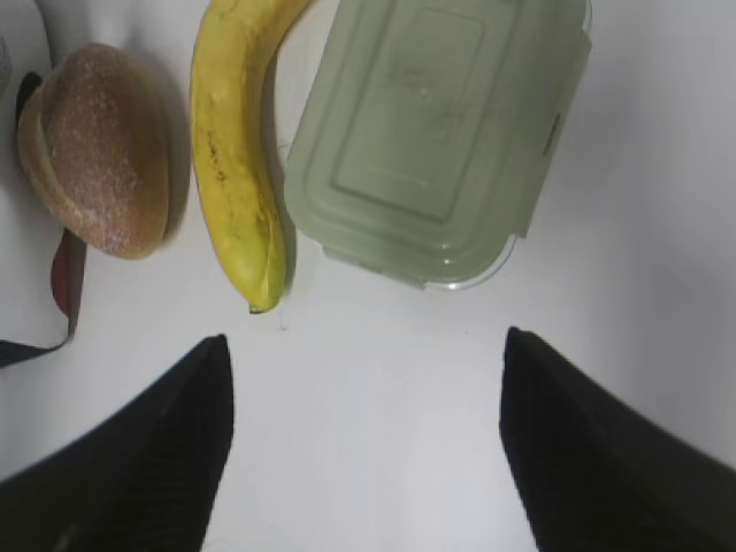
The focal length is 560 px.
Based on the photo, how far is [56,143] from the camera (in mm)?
274

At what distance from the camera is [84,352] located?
33.8 cm

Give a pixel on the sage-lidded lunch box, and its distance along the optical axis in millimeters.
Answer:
[443,132], 227 millimeters

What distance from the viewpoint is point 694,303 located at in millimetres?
252

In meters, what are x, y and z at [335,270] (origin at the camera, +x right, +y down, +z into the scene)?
(-0.019, 0.009, 0.299)

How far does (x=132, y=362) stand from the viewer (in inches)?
12.95

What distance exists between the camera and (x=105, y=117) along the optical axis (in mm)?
274

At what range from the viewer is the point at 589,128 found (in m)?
0.27

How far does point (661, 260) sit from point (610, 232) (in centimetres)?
2.5

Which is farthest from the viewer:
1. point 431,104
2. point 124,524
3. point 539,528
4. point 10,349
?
point 10,349

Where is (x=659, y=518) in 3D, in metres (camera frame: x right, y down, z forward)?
(0.031, 0.028, 0.061)

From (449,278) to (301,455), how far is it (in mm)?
138

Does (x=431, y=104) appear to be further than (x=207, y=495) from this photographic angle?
Yes

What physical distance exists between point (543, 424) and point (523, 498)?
0.02m

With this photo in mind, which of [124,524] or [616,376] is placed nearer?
[124,524]

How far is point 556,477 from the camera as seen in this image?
9.2cm

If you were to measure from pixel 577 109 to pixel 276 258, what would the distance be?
163mm

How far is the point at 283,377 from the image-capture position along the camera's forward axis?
0.995ft
